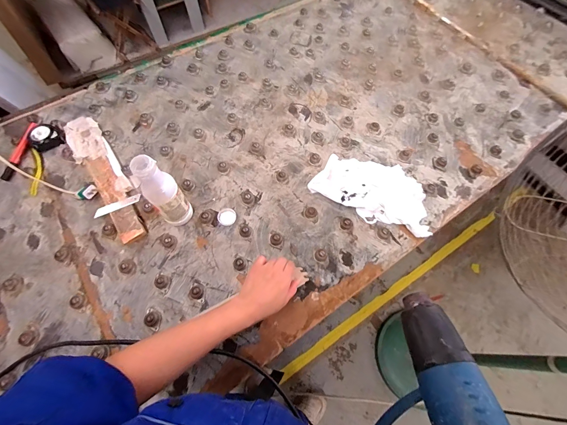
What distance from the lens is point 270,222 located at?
0.62 m

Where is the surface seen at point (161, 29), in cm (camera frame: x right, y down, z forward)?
(-69.0, -103.7, 161.8)

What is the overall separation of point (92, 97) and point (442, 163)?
2.997 feet

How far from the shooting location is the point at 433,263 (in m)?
1.26

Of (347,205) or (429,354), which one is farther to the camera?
(347,205)

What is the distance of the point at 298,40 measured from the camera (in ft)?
2.81

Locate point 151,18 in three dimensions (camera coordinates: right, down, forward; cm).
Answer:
(-73.3, -107.8, 158.7)

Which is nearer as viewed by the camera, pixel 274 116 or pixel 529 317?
pixel 274 116

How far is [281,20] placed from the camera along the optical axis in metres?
0.89

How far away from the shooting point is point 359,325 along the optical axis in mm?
1190

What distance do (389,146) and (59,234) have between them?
0.77 m

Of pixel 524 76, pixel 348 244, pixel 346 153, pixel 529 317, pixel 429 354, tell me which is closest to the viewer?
pixel 429 354

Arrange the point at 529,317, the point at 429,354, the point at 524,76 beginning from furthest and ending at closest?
the point at 529,317
the point at 524,76
the point at 429,354

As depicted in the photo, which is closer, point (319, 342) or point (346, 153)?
point (346, 153)

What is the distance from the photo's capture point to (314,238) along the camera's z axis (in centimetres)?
60.5

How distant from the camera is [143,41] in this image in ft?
5.41

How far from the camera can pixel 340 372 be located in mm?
1124

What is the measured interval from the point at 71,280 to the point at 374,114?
0.79 m

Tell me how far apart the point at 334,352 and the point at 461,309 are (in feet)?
1.79

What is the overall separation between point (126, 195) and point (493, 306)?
4.497ft

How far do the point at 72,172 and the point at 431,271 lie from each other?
1.33 metres

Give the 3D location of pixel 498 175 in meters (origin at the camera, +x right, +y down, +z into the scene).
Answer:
(0.496, -0.086, 0.657)

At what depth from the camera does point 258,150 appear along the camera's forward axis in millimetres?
691
